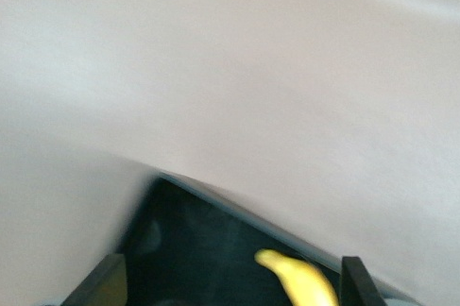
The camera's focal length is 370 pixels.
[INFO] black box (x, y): (196, 246)
